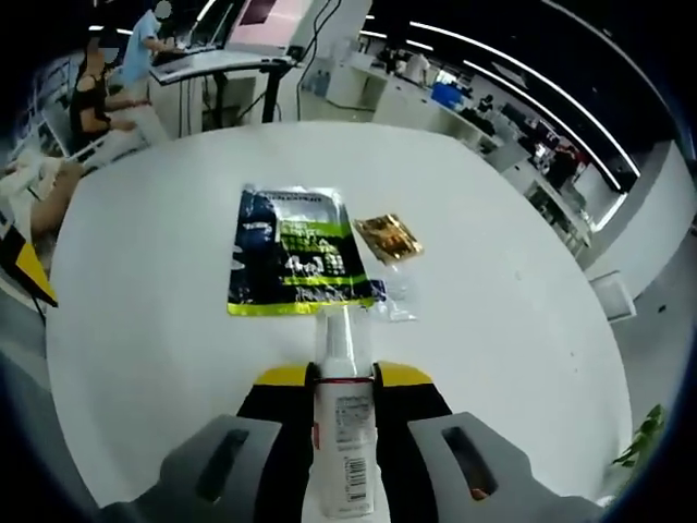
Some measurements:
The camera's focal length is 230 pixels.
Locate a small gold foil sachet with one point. <389, 235>
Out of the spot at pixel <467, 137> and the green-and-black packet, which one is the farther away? The spot at pixel <467, 137>, it's more distant.
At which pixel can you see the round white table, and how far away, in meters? <523, 328>, 0.237m
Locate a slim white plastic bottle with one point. <342, 430>
